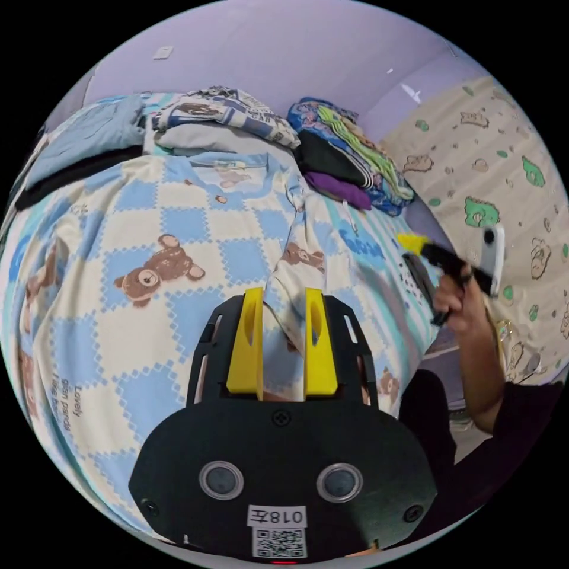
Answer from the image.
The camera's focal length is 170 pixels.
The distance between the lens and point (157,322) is 0.16 meters.
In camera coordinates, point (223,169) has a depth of 0.33 meters.
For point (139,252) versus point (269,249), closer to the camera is point (139,252).
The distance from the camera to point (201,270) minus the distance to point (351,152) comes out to -0.54 meters.
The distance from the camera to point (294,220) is 0.37 meters.
